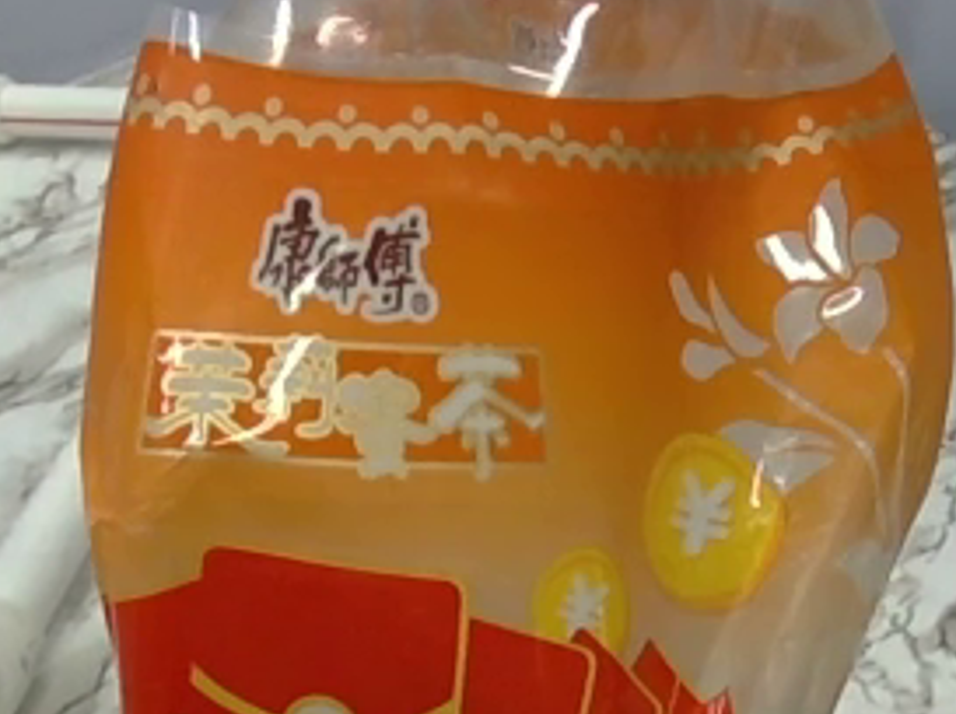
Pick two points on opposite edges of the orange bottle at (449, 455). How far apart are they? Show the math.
True size: about 5.2 cm
Edges: (85, 455), (936, 455)
Apparent size = 936 - 85 = 851 px
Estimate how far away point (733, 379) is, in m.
0.082
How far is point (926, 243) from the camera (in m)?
0.091
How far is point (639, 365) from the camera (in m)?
0.079
